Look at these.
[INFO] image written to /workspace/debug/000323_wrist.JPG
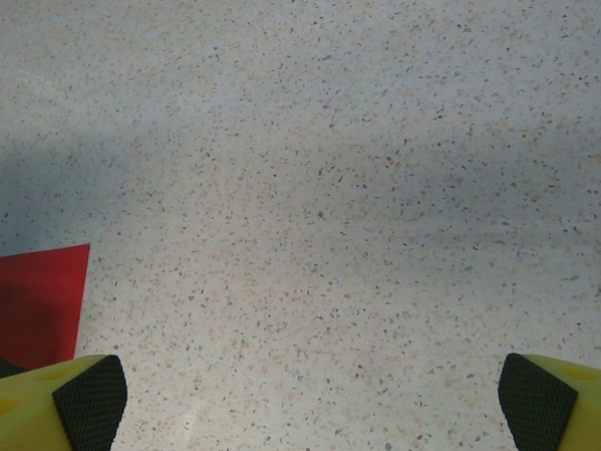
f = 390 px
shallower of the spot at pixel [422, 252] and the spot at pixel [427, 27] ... spot at pixel [422, 252]
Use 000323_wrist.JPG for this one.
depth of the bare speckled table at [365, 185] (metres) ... 0.26
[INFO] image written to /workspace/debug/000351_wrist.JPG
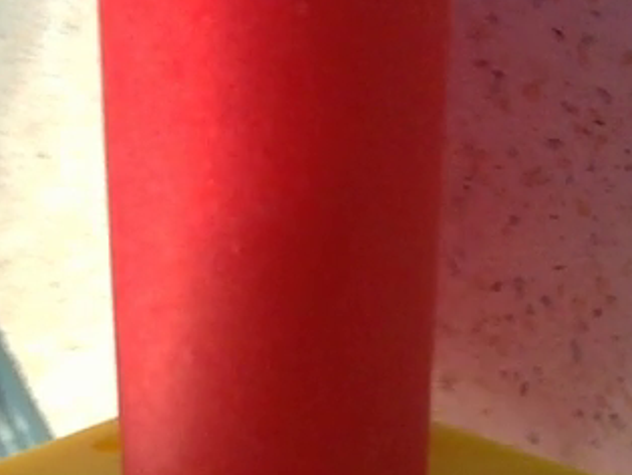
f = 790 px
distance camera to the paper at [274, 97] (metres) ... 0.04
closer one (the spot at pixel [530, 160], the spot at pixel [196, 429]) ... spot at pixel [196, 429]
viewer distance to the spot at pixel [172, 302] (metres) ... 0.04
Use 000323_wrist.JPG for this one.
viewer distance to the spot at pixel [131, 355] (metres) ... 0.29
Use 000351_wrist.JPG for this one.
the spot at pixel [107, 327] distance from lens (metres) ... 0.29
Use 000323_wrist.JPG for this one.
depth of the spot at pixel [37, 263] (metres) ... 0.35
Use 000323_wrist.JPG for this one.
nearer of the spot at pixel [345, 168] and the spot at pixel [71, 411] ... spot at pixel [71, 411]
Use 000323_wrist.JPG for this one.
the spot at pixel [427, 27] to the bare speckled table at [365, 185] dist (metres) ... 0.13
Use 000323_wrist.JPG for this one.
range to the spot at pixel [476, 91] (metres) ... 0.26
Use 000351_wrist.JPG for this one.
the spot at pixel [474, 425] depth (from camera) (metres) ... 0.17
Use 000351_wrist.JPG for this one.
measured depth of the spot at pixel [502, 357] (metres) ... 0.16
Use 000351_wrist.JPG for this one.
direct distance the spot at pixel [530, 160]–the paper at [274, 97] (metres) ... 0.11
